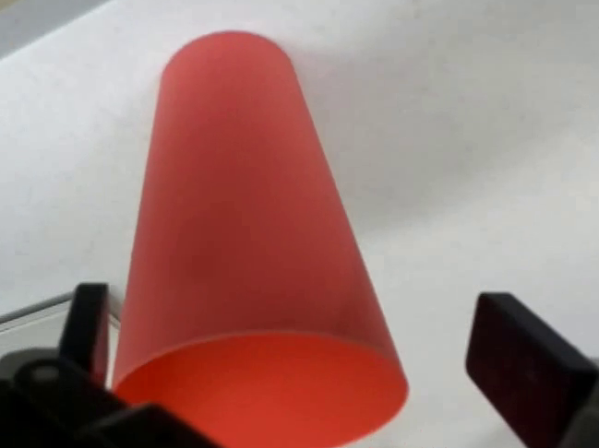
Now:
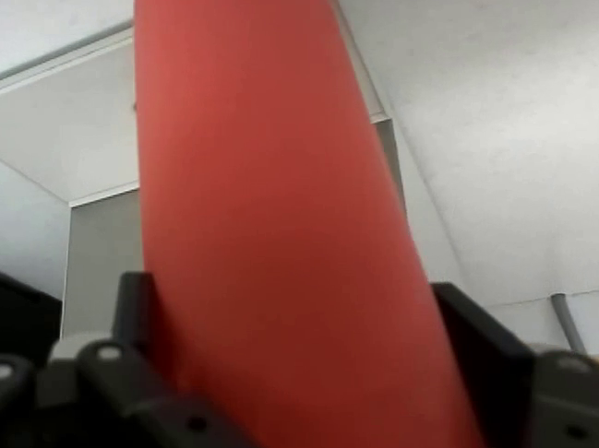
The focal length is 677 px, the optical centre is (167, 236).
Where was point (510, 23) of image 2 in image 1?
hidden
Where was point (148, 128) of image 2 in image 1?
out of view
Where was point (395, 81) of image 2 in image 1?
hidden
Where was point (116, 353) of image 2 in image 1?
on the gripper
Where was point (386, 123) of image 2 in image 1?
hidden
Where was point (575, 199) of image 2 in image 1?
hidden
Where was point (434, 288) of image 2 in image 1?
on the gripper
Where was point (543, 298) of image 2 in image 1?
out of view
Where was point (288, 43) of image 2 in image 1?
hidden
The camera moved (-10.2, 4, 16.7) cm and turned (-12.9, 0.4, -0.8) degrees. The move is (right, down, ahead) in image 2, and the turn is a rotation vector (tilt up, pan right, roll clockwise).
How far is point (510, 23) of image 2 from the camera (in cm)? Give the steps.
Match in image 1: hidden, so can't triangulate
Depth by eye ≈ 27.8 cm
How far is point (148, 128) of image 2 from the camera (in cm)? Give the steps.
Match in image 1: out of view, so can't triangulate
Depth by eye ≈ 19.1 cm
